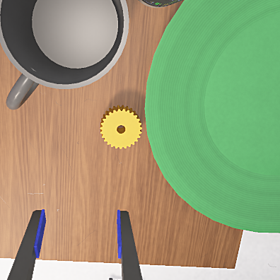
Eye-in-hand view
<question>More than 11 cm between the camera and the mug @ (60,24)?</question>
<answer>Yes</answer>
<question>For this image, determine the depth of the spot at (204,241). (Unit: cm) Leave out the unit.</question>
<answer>35.4</answer>
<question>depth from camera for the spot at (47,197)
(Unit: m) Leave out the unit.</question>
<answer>0.318</answer>
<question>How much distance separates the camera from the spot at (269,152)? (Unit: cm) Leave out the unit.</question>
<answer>32.2</answer>
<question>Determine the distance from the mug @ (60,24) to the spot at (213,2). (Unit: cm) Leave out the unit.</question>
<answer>12.7</answer>
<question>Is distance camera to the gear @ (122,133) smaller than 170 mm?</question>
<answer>No</answer>
